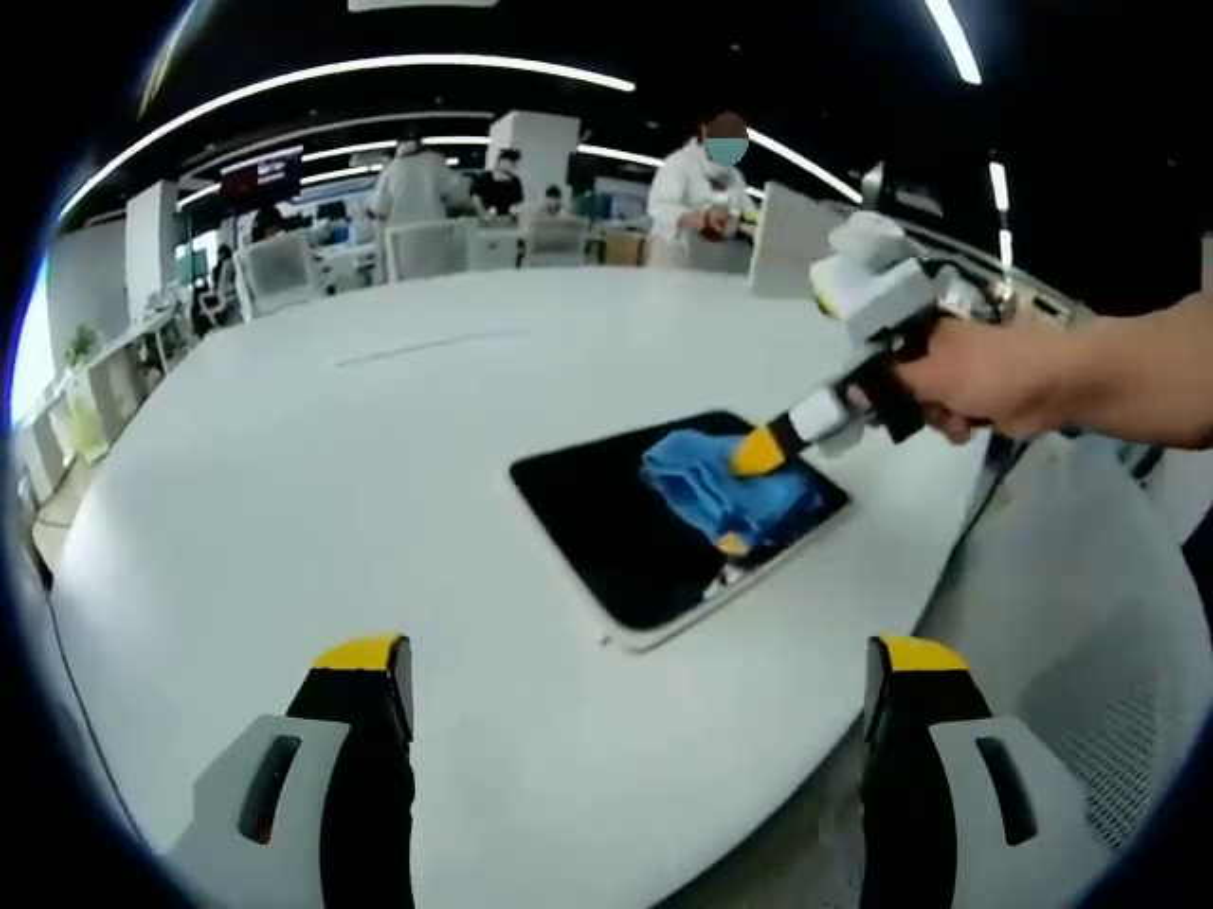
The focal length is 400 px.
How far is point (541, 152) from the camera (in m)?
4.513
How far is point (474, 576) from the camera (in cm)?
20.4
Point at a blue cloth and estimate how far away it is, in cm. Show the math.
Position in the image: (688, 468)
Edge pixels: (668, 436), (794, 536)
Apparent size = sqrt((794 - 668)^2 + (536 - 436)^2) = 161 px
Physical size: about 11.6 cm
Distance = focal length * physical size / apparent size = 400 * 11.6 / 161 = 28.8 cm
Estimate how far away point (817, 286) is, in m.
0.213
